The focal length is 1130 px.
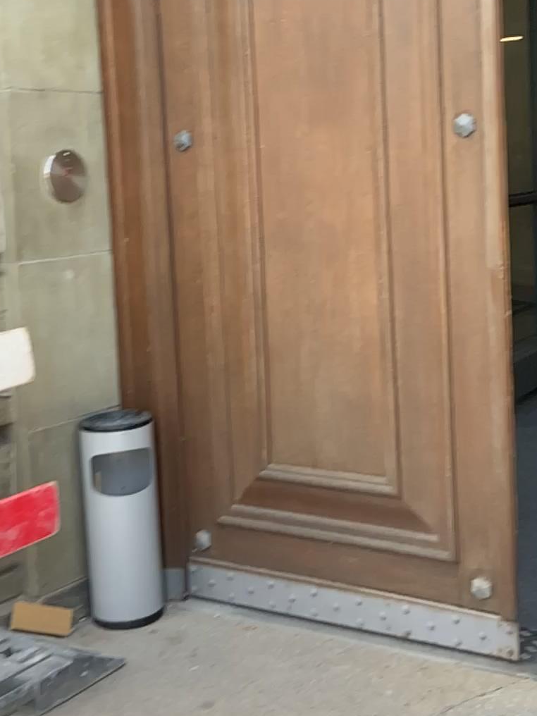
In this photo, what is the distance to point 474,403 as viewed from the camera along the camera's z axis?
3.06 m

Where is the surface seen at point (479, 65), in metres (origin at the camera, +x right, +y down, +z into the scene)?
(0.56, -0.77, 2.90)

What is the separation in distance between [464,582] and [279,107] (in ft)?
4.78

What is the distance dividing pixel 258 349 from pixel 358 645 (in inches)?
35.6

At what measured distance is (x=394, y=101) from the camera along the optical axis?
304 cm

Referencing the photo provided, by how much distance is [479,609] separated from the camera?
10.5ft

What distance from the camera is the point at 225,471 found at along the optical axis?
359 centimetres

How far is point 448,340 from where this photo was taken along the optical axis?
3082 mm

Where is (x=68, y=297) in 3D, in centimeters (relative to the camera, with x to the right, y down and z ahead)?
(-62, -19, 353)

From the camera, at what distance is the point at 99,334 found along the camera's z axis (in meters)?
3.60

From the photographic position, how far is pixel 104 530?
3.42 metres

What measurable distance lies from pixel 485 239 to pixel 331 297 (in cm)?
51

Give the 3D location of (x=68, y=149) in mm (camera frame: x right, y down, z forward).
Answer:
(-622, -645, 3480)

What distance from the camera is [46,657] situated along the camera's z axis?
3226 mm

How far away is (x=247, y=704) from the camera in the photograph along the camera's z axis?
3016 mm
